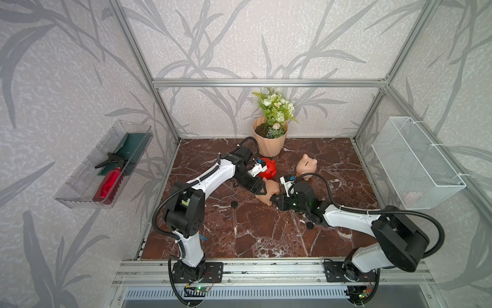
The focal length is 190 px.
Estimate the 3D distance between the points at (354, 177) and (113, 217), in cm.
114.9
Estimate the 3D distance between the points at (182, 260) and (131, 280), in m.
0.298
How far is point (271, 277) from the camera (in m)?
0.744
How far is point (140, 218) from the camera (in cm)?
90.2
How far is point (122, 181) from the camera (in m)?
0.633
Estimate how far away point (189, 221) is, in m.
0.482
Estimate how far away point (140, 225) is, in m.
0.899
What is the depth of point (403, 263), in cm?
44.0
